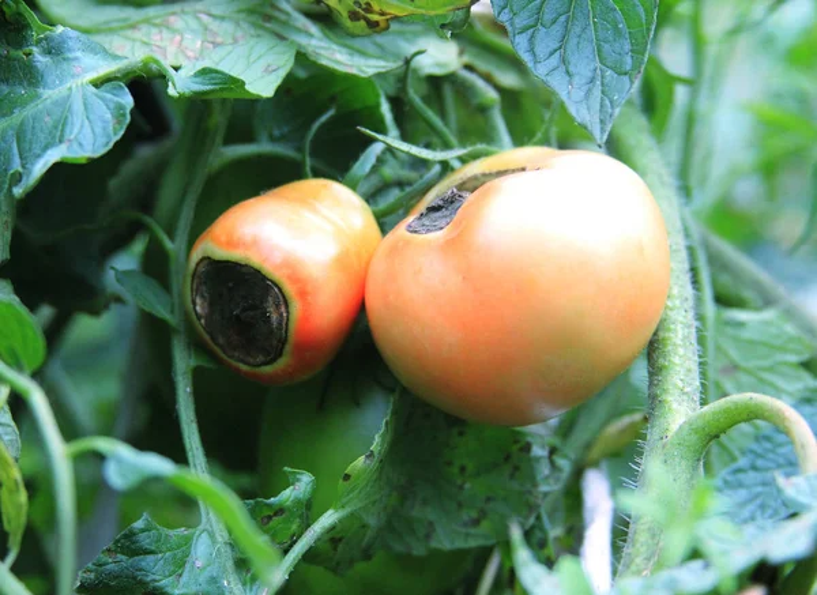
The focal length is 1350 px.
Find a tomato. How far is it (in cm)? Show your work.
Position in the image: (520, 285)
Endpoints: (387, 361), (657, 208)
Apparent size = sqrt((657 - 387)**2 + (361 - 208)**2) = 310 px
True size ~ 7.2 cm
Distance from the camera = focal length * true size / apparent size = 1350 * 7.2 / 310 = 31.4 cm
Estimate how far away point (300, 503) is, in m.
0.325
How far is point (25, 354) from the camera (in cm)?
28.1
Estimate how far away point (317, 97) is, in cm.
39.1
